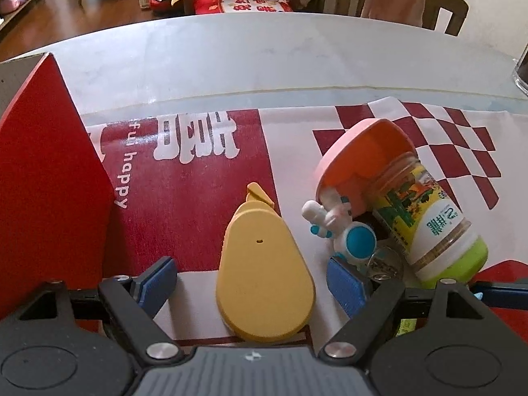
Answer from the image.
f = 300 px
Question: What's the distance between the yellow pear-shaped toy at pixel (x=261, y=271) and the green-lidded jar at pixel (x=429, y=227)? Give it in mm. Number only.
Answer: 90

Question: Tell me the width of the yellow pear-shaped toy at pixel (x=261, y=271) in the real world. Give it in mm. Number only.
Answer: 46

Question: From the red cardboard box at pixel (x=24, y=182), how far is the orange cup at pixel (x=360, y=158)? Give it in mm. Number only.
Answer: 157

